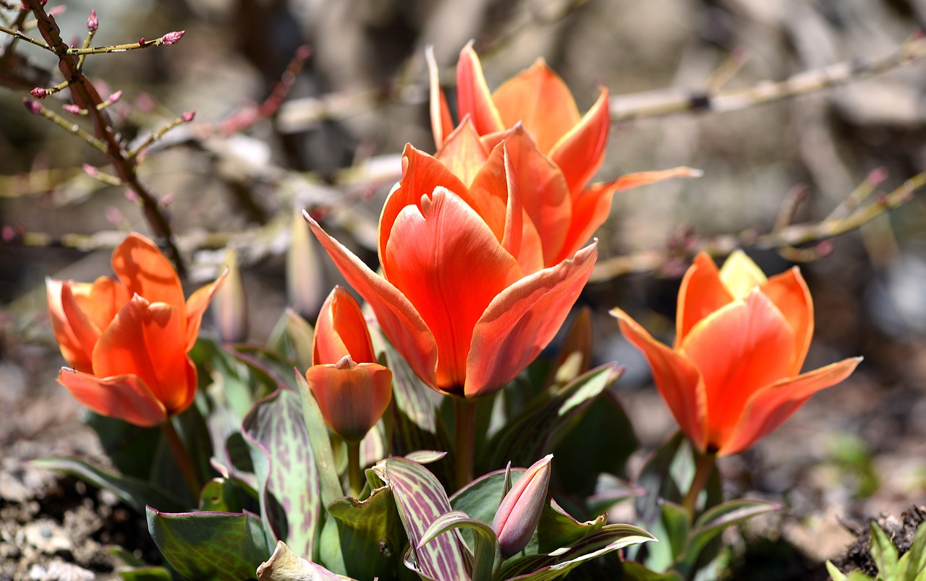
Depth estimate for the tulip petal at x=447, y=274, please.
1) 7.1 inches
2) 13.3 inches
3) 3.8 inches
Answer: 2
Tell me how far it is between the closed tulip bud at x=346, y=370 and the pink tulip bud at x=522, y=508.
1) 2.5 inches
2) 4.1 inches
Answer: 1
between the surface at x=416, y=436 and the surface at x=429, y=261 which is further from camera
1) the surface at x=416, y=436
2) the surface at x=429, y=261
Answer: 1
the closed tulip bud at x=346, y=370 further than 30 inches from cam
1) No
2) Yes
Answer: 1
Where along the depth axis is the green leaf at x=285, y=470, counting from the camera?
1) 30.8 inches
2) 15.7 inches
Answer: 2
